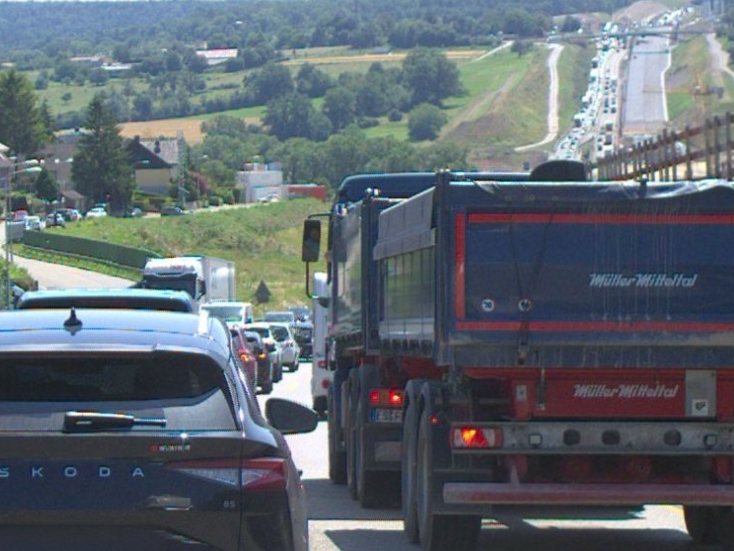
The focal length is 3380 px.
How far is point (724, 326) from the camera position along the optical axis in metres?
21.1

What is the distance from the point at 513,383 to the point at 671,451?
1253mm

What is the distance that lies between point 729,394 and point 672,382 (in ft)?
1.20

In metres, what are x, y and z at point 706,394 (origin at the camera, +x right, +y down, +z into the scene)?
(2.15, 0.75, 21.63)

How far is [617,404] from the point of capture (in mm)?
21603

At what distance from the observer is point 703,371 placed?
70.9ft

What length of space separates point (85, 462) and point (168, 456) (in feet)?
0.98

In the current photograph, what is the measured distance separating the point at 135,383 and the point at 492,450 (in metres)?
9.51

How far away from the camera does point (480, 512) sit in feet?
72.3

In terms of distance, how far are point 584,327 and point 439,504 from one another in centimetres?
336

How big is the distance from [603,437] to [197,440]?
985 cm

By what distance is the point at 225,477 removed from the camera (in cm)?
1214

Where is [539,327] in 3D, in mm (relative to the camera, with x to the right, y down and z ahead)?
(1060, 316, 20922)

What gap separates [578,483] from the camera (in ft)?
74.2

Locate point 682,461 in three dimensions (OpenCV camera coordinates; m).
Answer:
(2.07, 1.22, 22.44)

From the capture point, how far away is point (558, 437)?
21.7 meters

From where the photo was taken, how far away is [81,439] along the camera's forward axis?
12.1m

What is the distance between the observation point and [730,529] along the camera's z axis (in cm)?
2404
